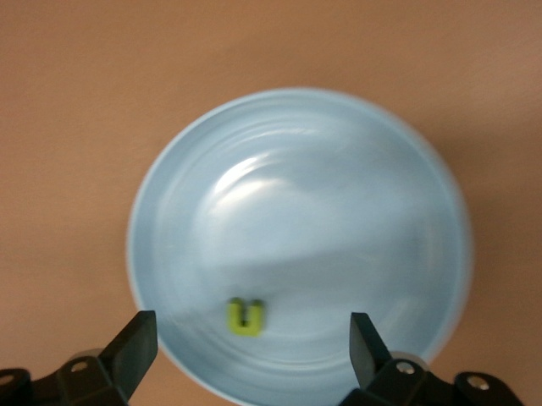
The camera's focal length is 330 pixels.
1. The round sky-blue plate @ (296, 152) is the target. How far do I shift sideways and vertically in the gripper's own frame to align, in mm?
Right by 25mm, up by 92mm.
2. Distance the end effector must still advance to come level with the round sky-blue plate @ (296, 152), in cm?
4.7cm.
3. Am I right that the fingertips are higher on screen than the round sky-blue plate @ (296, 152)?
No.
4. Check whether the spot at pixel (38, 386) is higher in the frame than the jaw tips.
No.
